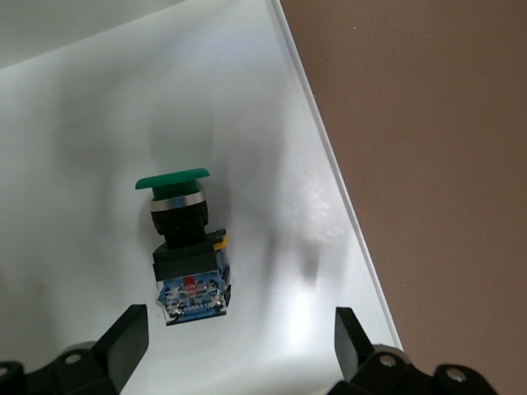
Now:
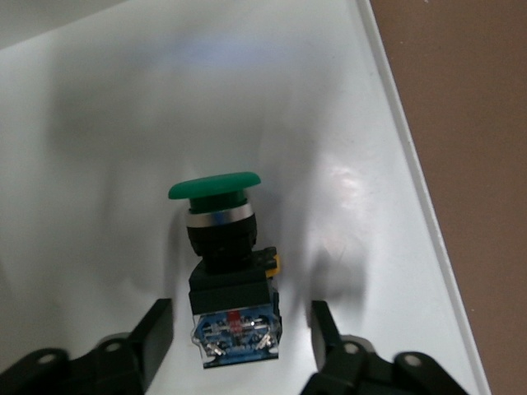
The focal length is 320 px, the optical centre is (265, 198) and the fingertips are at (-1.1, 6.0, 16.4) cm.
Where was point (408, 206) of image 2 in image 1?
[329, 193]
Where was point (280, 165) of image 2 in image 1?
[227, 162]
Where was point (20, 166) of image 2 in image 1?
[15, 166]
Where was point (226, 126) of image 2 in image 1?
[184, 131]
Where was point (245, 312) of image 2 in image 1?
[198, 277]
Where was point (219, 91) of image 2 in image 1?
[178, 104]
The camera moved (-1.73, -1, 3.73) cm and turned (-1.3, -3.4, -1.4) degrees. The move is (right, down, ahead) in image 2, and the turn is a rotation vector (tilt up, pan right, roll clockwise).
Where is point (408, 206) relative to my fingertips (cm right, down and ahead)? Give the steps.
Match in image 1: (329, 193)
Lens distortion: small
Corrected for the turn = (329, 193) rotated by (1.3, 3.4, 1.4) degrees = (349, 187)
Shift in x = 349 - 408 = -59 px
Pixels from centre = 349 - 265 = 84 px
Depth = (focal length * move right - pixels from centre * move ahead) / shift = (320 * (-1.73) - 84 * 3.73) / (-59) = (-553.6 - 313.32) / (-59) = -866.92 / (-59) = 14.7 cm
Right of the camera = (x - centre x) * depth / focal length = (408 - 265) * 14.7 / 320 = 6.6 cm
Down from the camera = (y - centre y) * depth / focal length = (206 - 198) * 14.7 / 320 = 0.4 cm
From the fingertips = (right, down, depth) - fingertips = (6.6, 0.4, 14.7) - (-1.1, 6.0, 16.4) = (7.7, -5.6, -1.7) cm
Between the fingers? no
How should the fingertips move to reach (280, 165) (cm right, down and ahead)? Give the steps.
Match in image 1: (227, 162)
Lens distortion: small
Corrected for the turn = (227, 162) rotated by (1.3, 3.4, 1.4) degrees = (247, 154)
Shift in x = 247 - 280 = -33 px
Pixels from centre = 247 - 265 = -18 px
Depth = (focal length * move right - pixels from centre * move ahead) / shift = (320 * (-1.73) - (-18) * 3.73) / (-33) = (-553.6 - (-67.14)) / (-33) = -486.46 / (-33) = 14.7 cm
Right of the camera = (x - centre x) * depth / focal length = (280 - 265) * 14.7 / 320 = 0.7 cm
Down from the camera = (y - centre y) * depth / focal length = (165 - 198) * 14.7 / 320 = -1.5 cm
From the fingertips = (right, down, depth) - fingertips = (0.7, -1.5, 14.7) - (-1.1, 6.0, 16.4) = (1.8, -7.5, -1.7) cm
Between the fingers? no
